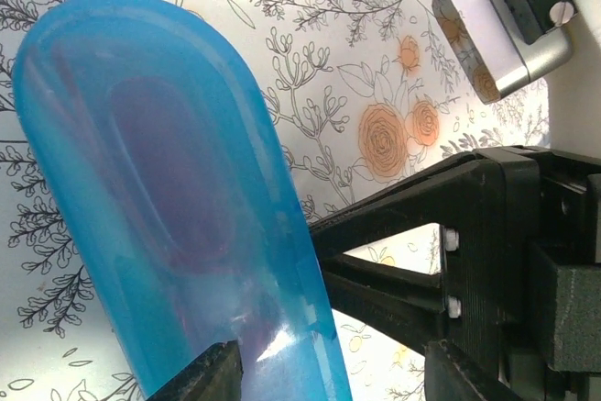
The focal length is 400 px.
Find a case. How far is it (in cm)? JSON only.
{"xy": [236, 275], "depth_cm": 12.1}
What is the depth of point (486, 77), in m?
0.114
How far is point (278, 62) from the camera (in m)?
0.162
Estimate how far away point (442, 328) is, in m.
0.124
